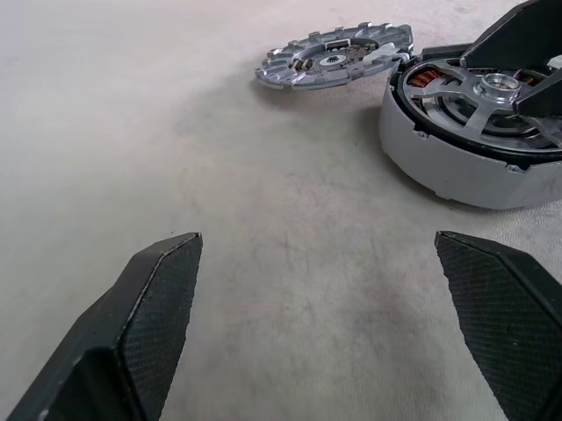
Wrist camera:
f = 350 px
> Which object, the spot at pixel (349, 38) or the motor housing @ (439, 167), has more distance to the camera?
spot at pixel (349, 38)
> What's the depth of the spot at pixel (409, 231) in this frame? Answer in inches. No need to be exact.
5
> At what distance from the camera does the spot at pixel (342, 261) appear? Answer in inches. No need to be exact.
4
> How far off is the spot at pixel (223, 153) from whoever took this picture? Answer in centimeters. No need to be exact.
15
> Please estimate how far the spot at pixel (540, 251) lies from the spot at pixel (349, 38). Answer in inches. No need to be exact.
6
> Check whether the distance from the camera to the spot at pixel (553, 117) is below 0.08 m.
no
